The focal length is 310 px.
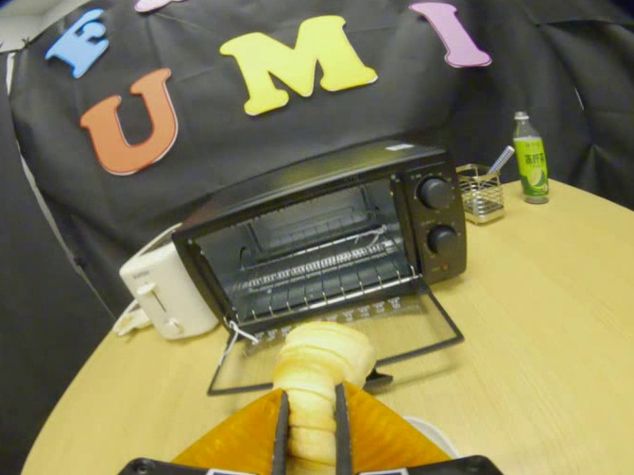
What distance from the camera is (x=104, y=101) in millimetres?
681

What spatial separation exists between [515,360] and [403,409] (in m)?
0.116

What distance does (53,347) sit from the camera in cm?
58.8

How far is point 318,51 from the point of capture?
2.217 ft

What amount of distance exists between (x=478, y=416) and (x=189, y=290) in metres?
0.395

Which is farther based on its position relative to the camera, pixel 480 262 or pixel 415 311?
pixel 480 262

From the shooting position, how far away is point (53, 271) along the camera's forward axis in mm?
677

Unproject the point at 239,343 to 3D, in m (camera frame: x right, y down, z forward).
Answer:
(-0.102, 0.157, 0.373)

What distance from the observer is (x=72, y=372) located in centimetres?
60.7

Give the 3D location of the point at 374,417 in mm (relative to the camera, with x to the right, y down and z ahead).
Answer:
(23, 79, 99)

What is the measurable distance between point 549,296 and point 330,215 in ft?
1.269

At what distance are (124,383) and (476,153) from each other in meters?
0.970

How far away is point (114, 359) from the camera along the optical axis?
42.7 cm

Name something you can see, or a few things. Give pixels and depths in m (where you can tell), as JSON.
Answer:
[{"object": "black toaster oven", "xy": [324, 228]}, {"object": "white plate", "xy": [433, 435]}, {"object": "wire mesh holder", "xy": [483, 195]}, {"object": "wooden table", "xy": [579, 341]}, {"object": "wire rack", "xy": [315, 279]}, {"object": "green bottle", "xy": [531, 159], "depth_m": 0.463}]

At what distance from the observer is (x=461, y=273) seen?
35.8cm

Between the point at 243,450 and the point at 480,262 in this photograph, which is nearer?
the point at 243,450

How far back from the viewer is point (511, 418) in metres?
0.162

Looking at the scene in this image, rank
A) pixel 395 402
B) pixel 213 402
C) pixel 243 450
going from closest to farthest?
pixel 243 450
pixel 395 402
pixel 213 402
